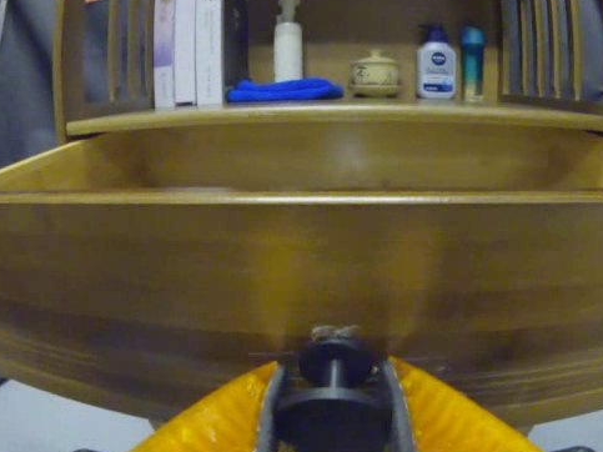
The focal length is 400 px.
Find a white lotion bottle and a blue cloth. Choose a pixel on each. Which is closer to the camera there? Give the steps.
White lotion bottle: pixel (435, 64), depth ≈ 57.3 cm
Blue cloth: pixel (282, 90), depth ≈ 49.1 cm
Compare the depths: 49.1 < 57.3
Answer: blue cloth
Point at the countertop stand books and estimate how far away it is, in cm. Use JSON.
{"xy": [201, 25], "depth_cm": 44.8}
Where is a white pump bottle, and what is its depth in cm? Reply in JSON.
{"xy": [289, 41], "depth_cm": 56.1}
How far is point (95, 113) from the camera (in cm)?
35.5
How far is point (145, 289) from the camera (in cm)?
13.3
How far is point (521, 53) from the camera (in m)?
0.497
